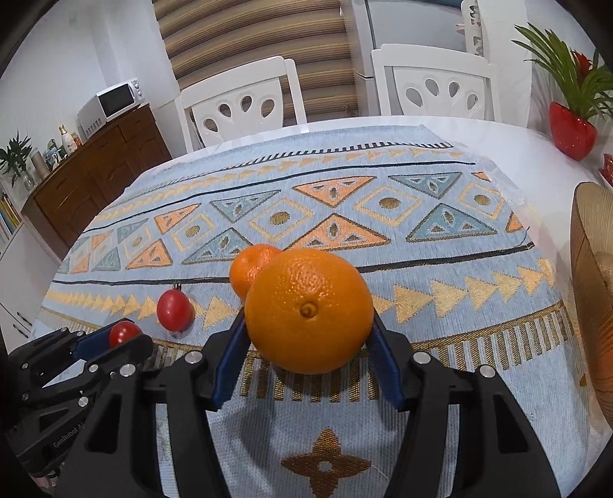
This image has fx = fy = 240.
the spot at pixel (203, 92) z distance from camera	50 centimetres
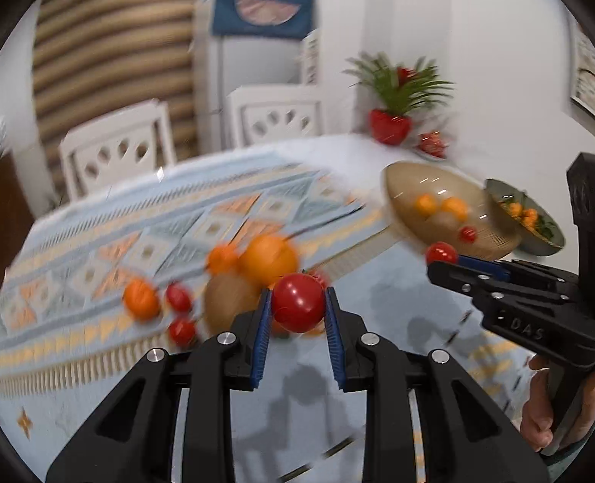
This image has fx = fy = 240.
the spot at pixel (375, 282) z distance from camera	26 centimetres
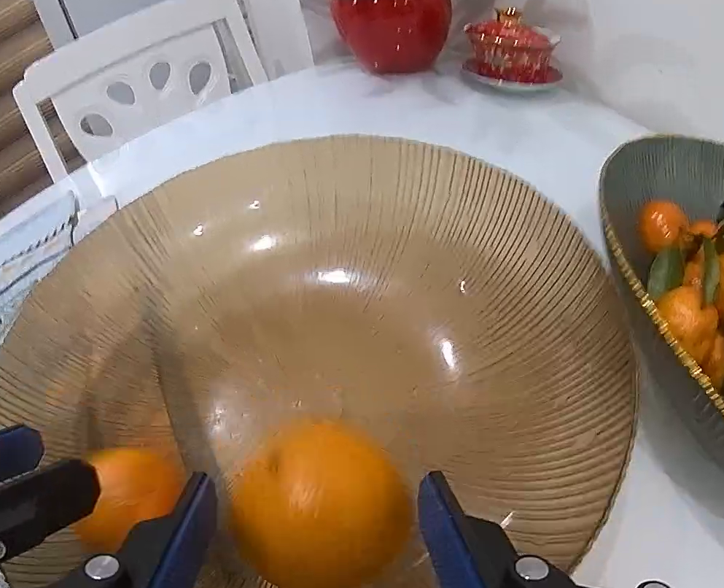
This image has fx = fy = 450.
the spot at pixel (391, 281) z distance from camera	24 centimetres
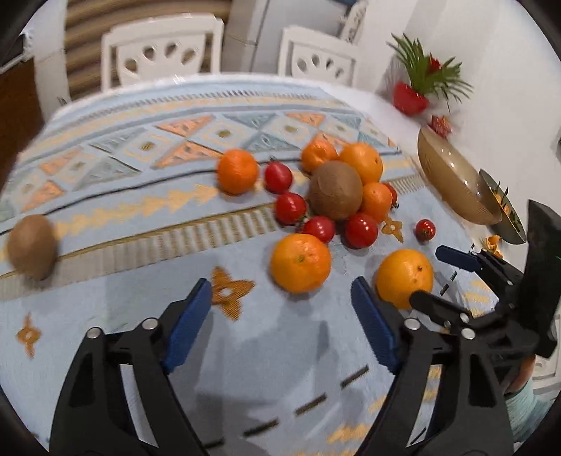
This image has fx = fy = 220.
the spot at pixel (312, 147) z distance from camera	23 centimetres
